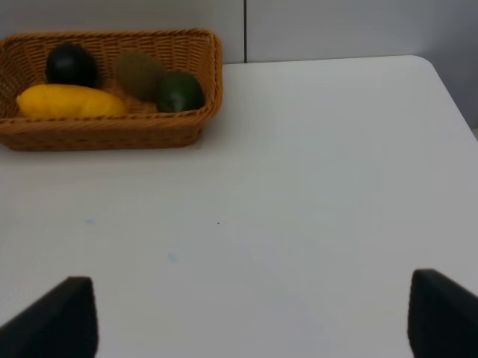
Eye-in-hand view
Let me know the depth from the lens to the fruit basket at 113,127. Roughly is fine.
46 cm
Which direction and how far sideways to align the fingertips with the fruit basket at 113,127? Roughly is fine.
left by 13 cm
